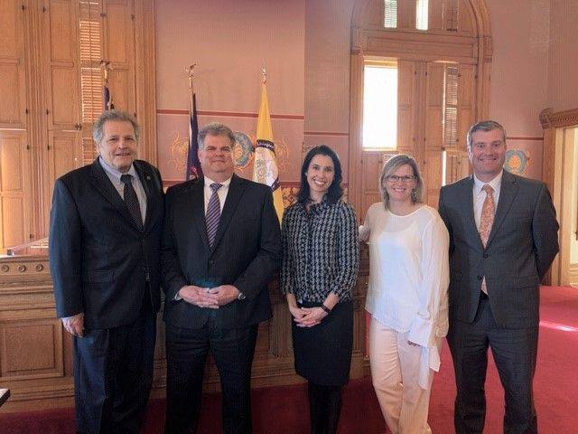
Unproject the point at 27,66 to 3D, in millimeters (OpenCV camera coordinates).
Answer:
(-2777, -1597, 5055)

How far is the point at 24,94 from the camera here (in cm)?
509

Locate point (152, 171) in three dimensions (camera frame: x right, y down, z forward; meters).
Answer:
(-0.66, -0.22, 2.30)

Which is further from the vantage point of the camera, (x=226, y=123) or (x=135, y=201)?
(x=226, y=123)

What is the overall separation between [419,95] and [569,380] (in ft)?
14.2

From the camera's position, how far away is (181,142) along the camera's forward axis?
17.5 feet

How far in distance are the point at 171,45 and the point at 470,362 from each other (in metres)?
4.43

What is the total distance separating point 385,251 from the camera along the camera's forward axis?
2215 mm

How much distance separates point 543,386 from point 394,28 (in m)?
4.90

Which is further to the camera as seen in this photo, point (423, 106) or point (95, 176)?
point (423, 106)

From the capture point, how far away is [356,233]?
2.19 m

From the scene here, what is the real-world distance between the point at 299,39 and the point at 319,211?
3.86 meters

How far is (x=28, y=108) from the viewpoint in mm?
5109

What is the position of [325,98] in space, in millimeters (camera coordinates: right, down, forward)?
(473, -1537, 6160)

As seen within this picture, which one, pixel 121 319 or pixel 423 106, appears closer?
pixel 121 319

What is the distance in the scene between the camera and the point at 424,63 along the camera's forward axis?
665cm

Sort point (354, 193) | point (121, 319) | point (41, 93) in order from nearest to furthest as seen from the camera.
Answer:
1. point (121, 319)
2. point (41, 93)
3. point (354, 193)

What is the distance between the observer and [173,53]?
17.1ft

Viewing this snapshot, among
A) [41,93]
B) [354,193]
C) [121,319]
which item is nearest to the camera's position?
[121,319]

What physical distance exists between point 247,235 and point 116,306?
653 millimetres

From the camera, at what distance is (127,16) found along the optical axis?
5.16m

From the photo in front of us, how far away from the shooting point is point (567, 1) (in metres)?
6.65

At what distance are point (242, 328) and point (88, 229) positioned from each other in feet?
2.63
